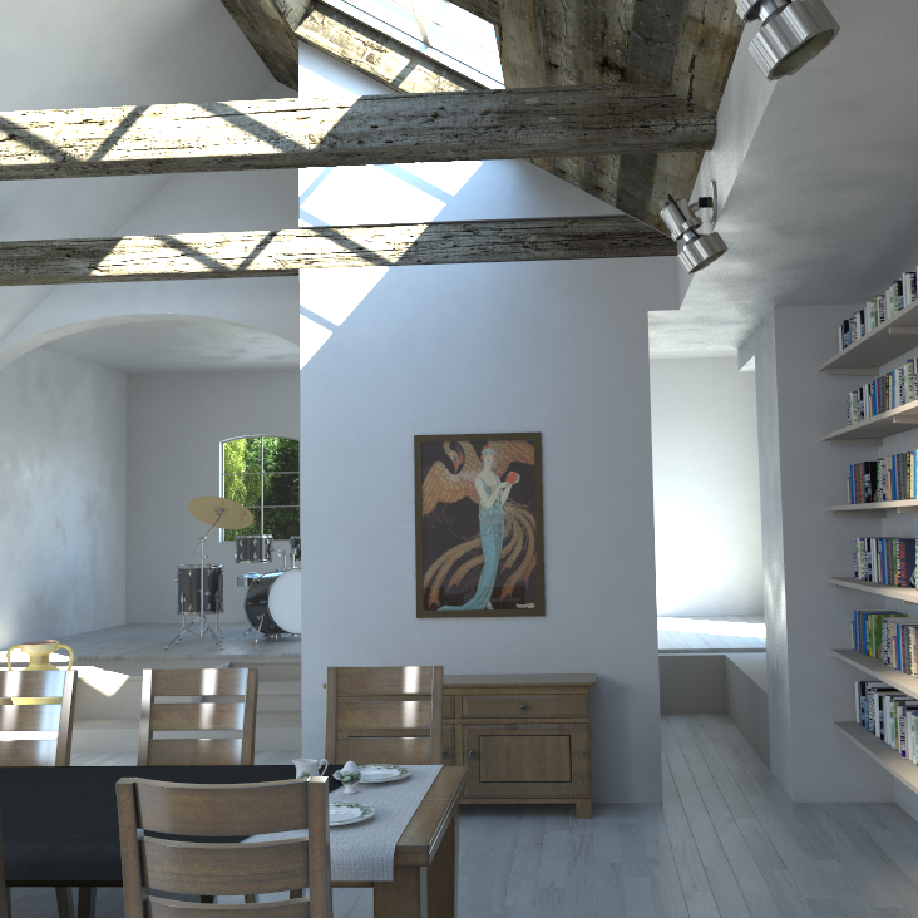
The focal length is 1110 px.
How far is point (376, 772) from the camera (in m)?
3.583
